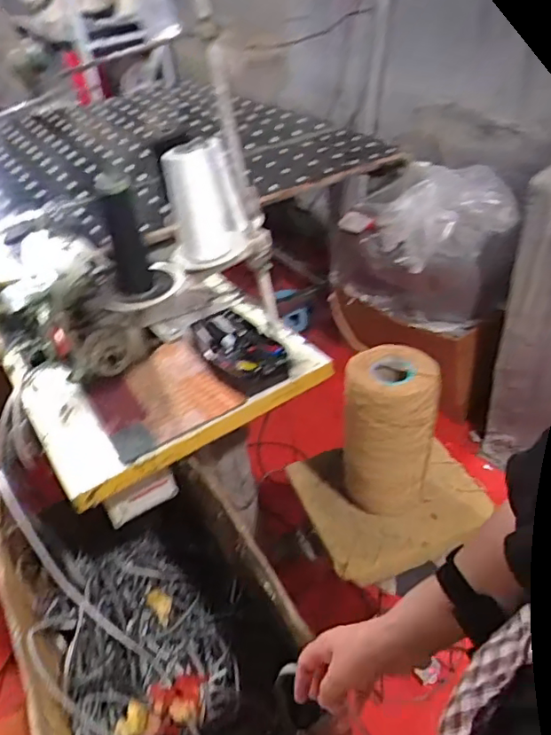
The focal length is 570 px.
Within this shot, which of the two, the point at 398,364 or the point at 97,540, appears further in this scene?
the point at 97,540

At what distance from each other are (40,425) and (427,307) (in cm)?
120.8

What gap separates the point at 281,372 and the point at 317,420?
0.957m

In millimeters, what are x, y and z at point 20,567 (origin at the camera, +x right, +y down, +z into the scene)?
(-599, 472, 1332)

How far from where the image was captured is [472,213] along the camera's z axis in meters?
1.621

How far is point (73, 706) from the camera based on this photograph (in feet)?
3.478

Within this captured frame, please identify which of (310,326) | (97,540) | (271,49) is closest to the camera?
(97,540)

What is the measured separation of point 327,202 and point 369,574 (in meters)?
1.734

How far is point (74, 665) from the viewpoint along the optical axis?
116.3 centimetres

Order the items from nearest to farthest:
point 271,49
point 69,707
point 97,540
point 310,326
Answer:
point 69,707
point 97,540
point 271,49
point 310,326

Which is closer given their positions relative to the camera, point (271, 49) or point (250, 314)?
point (250, 314)

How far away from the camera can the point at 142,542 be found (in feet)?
4.615

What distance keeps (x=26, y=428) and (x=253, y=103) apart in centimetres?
172.9

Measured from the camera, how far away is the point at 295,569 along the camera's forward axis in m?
1.526

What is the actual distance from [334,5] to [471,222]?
102.9 centimetres

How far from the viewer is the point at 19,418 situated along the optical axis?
3.859ft

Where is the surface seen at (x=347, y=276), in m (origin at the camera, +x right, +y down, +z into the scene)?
(0.250, -0.318, 1.981)

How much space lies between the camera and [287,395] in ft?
3.601

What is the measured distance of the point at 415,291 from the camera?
5.758ft

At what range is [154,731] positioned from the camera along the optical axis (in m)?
1.044

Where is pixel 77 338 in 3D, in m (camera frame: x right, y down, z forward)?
(-0.383, -0.057, 1.100)

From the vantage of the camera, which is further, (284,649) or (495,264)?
(495,264)

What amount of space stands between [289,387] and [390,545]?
34.4cm
